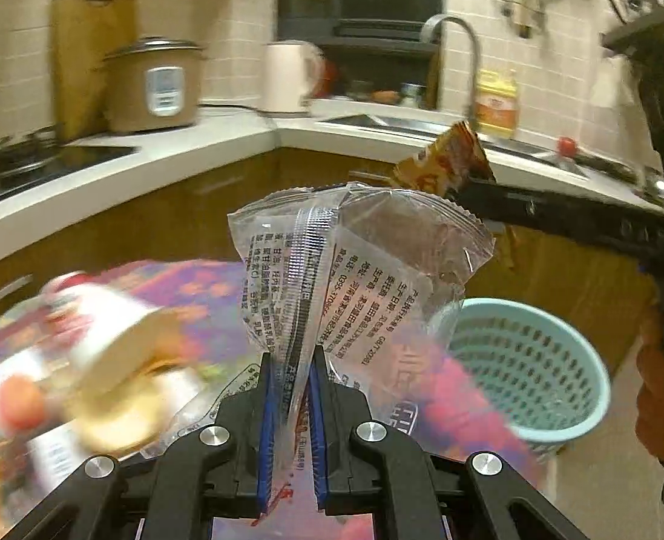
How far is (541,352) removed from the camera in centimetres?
51.7

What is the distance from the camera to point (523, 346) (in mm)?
538

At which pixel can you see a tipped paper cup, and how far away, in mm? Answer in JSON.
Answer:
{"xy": [114, 342], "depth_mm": 202}

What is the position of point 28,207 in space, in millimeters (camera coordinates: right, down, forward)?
(-378, -80, 349)

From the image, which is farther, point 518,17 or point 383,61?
point 383,61

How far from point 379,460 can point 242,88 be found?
4.689 ft

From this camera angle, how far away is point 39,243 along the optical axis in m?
0.38

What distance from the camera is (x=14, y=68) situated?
59.6 centimetres

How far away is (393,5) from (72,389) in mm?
1515

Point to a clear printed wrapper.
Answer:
(344, 263)

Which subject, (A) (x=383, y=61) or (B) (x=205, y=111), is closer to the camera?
(B) (x=205, y=111)

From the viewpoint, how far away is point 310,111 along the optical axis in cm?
110.3

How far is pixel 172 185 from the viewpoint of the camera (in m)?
0.61

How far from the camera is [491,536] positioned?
48mm

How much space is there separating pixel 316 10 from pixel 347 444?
1.65m

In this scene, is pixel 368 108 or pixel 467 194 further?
pixel 368 108

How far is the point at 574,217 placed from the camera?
4.74 inches

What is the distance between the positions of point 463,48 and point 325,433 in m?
1.38

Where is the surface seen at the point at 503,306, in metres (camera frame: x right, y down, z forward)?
(0.268, 0.056, 0.533)
